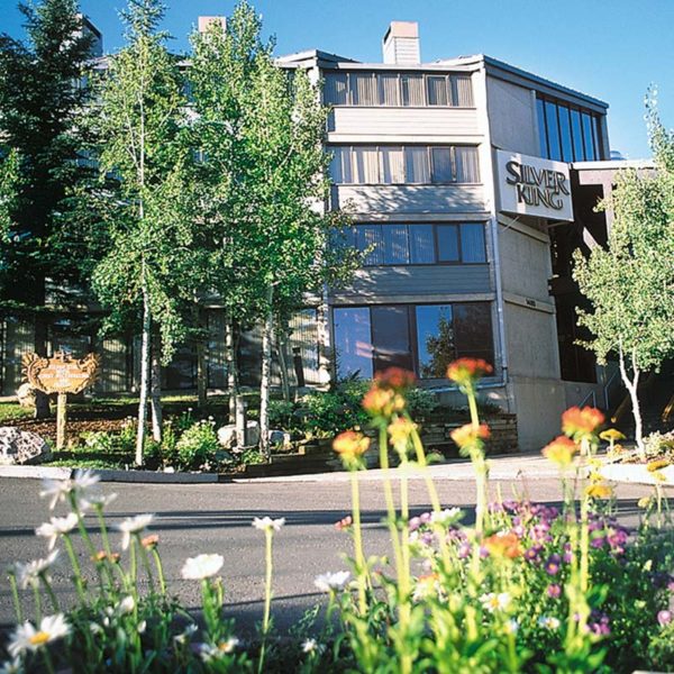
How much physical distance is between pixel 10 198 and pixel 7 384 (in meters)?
9.50

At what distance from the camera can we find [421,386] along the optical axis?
2347 centimetres

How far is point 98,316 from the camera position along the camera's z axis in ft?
69.0

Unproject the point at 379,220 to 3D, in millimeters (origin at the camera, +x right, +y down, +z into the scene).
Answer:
(1417, -3910, 24266)

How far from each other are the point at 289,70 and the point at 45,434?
1462cm

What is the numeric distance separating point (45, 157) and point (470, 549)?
58.5ft

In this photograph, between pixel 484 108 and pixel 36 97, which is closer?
pixel 36 97

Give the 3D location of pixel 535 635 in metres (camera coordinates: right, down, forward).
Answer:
(0.75, 1.13, 2.74)

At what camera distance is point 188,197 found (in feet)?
49.3

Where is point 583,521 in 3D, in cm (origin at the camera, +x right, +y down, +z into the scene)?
(79, 59, 231)

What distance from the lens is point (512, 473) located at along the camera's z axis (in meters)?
14.2

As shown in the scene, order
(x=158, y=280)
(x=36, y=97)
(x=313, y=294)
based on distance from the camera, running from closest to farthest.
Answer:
1. (x=158, y=280)
2. (x=36, y=97)
3. (x=313, y=294)

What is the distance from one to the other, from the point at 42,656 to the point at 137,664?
1.95ft

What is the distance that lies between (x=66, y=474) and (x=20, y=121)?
10519mm

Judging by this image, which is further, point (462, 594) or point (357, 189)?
point (357, 189)

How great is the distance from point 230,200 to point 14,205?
15.5 ft

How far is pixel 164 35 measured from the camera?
15.8 metres

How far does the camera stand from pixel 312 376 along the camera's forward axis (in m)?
23.3

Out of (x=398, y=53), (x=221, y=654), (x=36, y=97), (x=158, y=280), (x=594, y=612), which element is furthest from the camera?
(x=398, y=53)

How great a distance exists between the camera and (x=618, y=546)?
3.04 meters

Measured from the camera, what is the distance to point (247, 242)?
16.2 meters

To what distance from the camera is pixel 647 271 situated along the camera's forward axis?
54.9 ft

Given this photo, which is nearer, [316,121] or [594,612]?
[594,612]
